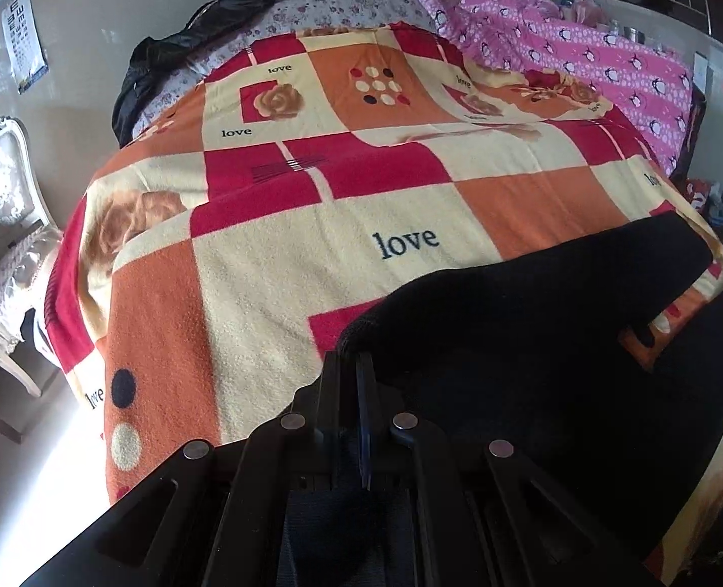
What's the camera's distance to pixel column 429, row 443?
Approx. 0.07 m
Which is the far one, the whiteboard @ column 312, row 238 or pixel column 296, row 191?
No whiteboard in view
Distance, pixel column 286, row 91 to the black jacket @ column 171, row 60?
Approx. 0.40 m
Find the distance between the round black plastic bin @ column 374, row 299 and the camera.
No round black plastic bin in view
